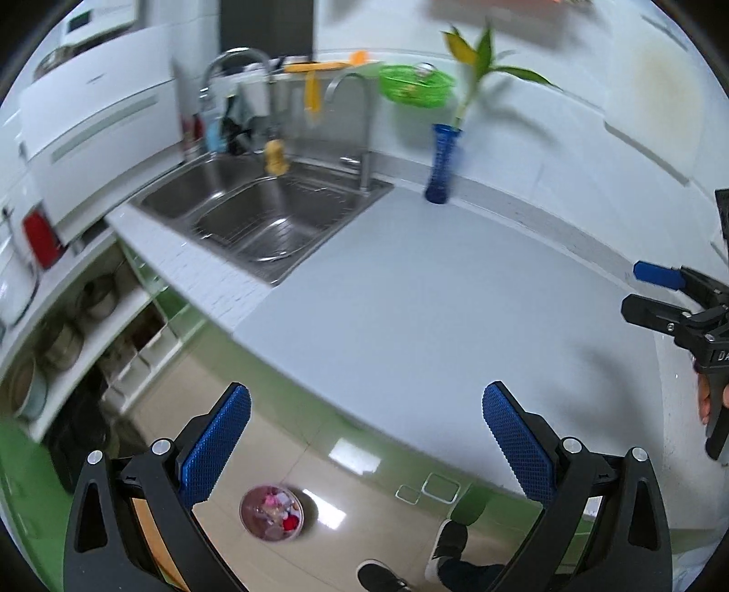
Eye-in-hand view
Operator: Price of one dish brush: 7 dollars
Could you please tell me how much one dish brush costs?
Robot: 7 dollars
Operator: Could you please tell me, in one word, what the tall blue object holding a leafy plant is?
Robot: Vase
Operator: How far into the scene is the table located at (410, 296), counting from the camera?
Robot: Roughly 39.5 centimetres from the viewpoint.
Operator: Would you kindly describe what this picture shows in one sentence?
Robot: A wide-angle view of a kitchen shows a clear grey countertop beside a double metal sink, with a leafy plant against the white wall, open shelves of pots on the left, and dark gripper fingers with blue pads in the foreground.
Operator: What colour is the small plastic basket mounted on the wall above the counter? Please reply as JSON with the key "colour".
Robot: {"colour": "green"}
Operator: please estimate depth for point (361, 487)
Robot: Roughly 88.9 centimetres.
